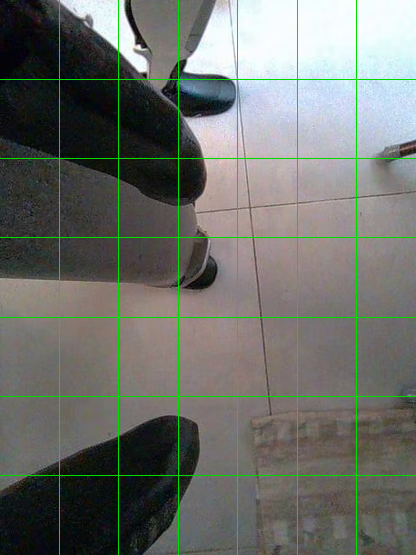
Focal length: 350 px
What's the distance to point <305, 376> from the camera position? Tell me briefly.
Around 59.0 centimetres.
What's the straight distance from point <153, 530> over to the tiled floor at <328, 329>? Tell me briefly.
roughly 55.9 centimetres
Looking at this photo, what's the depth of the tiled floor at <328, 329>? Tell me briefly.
About 58.7 centimetres.
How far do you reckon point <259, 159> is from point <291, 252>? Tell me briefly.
I'd say 17.0 centimetres.
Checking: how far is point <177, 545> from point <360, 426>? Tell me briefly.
I get 37.5 centimetres.
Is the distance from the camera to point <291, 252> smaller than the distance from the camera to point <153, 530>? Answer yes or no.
no
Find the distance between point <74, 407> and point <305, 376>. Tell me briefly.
It comes to 40.9 centimetres.
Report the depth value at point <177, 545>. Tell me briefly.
That's 59.9 centimetres.
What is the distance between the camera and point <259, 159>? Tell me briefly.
Looks like 59.9 centimetres.
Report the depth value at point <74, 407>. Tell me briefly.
About 61.8 centimetres from the camera.
